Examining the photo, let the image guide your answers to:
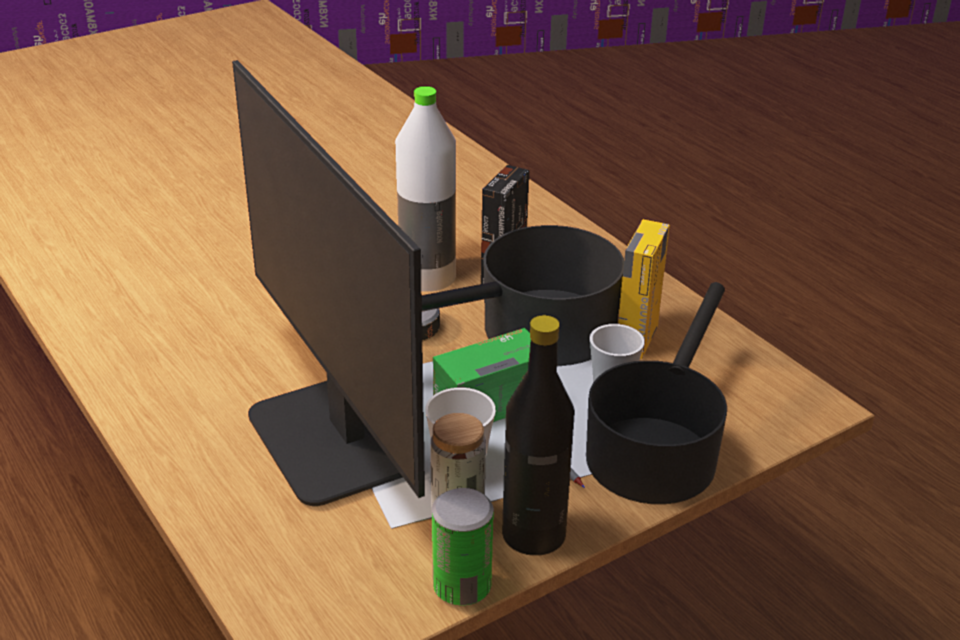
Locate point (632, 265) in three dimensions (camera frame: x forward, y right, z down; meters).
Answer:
(1.669, 0.207, -0.074)

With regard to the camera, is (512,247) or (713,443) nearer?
(713,443)

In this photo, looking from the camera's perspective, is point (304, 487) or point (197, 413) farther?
point (197, 413)

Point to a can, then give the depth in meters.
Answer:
(462, 546), 1.305 meters

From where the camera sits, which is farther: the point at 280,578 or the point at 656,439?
the point at 656,439

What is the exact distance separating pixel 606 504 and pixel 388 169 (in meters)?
0.926

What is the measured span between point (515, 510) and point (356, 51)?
3019mm

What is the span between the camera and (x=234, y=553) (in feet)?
4.670

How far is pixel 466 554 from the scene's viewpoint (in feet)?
4.303

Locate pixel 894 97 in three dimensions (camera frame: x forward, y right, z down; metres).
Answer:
(4.024, 1.356, -0.728)

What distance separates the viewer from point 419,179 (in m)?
1.775

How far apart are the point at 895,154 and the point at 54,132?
2464 mm

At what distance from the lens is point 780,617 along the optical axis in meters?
2.179

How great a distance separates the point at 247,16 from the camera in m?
2.825

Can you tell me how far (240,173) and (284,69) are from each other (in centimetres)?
46.6

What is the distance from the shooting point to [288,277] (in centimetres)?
156.5

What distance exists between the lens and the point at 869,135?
378.8 cm

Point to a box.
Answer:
(644, 279)

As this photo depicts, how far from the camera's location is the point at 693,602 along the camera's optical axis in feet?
7.236
